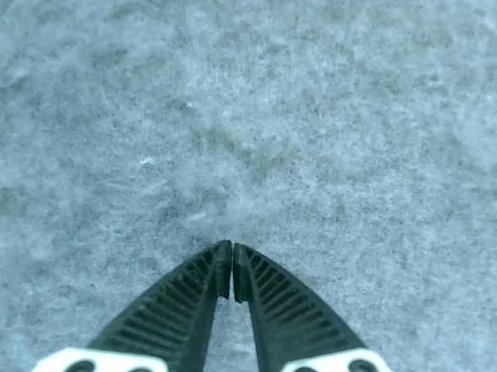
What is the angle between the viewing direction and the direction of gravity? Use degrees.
9
